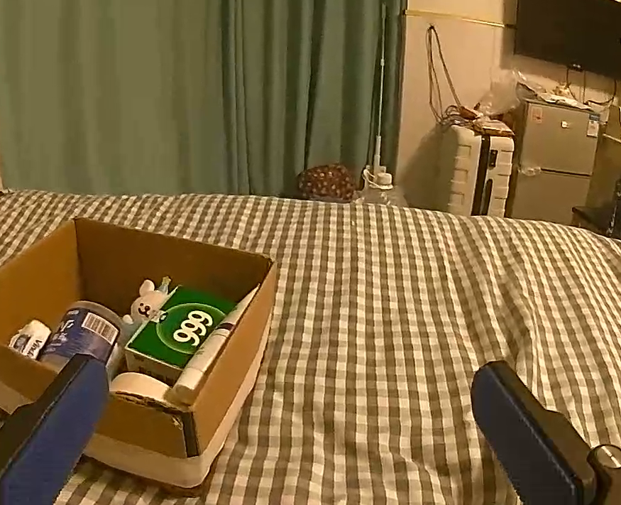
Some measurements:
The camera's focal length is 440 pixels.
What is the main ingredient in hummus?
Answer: Chickpeas
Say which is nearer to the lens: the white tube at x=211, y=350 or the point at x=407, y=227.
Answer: white tube at x=211, y=350
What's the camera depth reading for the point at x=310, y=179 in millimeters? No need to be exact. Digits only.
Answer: 2324
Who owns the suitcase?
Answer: I can't tell from the photo who owns the suitcase.
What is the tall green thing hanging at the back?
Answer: It is a curtain.
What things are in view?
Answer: Box of items, bed, curtain, suitcase, fridge, TV
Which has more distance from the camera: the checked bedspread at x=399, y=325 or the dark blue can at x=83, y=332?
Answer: checked bedspread
